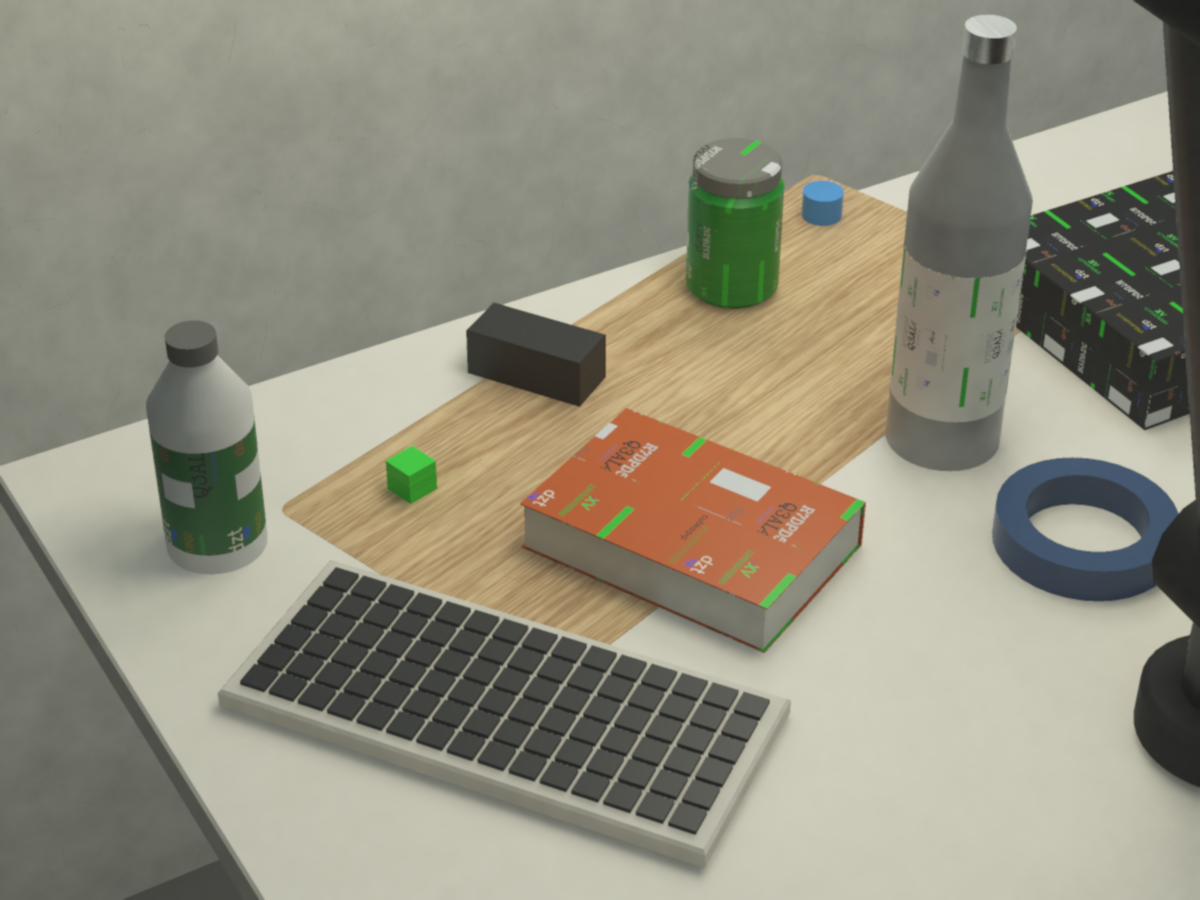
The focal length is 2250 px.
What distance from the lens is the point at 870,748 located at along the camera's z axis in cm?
127.1

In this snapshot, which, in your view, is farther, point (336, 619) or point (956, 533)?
point (956, 533)

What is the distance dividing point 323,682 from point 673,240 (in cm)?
92.9

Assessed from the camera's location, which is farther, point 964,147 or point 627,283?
point 627,283

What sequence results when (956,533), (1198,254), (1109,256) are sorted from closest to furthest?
(1198,254) → (956,533) → (1109,256)

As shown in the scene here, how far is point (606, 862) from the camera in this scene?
1.202 m

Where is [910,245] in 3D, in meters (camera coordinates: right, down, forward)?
(0.193, -0.127, 1.400)

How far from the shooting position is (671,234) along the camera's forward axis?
6.961ft

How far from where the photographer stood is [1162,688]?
1260 millimetres

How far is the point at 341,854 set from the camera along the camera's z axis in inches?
47.50

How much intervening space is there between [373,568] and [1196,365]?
53.8cm

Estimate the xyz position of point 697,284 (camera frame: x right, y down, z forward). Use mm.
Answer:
(70, -119, 1621)

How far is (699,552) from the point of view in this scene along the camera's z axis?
4.437 ft

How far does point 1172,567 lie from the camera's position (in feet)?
3.994

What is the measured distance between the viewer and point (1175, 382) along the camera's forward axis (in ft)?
4.910

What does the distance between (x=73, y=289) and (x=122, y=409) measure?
0.430 ft

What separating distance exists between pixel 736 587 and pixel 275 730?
28.0 centimetres
